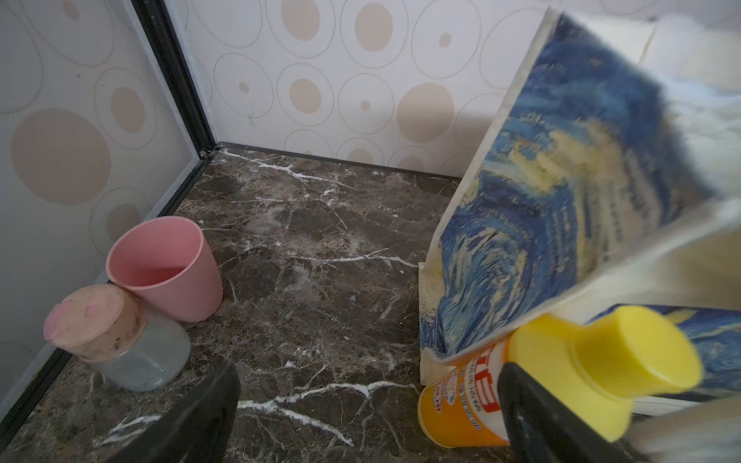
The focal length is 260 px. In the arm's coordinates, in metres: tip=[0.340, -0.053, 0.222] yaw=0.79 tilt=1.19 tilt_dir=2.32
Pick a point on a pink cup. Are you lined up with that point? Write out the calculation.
Pink cup: pixel (160, 262)
Where the gripper would land if lowered straight down: (343, 439)
Error right in the image: about -0.210 m
Error up in the image: about 0.138 m
Image right, in the arm's axes = (cos(yaw), sin(yaw)) = (cos(0.79), sin(0.79)) = (0.704, 0.710)
Image up, in the arm's axes = (-sin(yaw), cos(yaw)) = (-0.710, 0.704)
Move = error right * image right + error up * image up = -0.210 * (0.704, 0.710) + 0.138 * (-0.710, 0.704) = (-0.246, -0.052) m
Goal = tip + move = (0.340, -0.053) + (-0.246, -0.052) = (0.094, -0.105) m
Length of the move = sqrt((-0.246)^2 + (-0.052)^2) = 0.251 m
Lined up (within 0.02 m)? 0.251 >= 0.02, so no
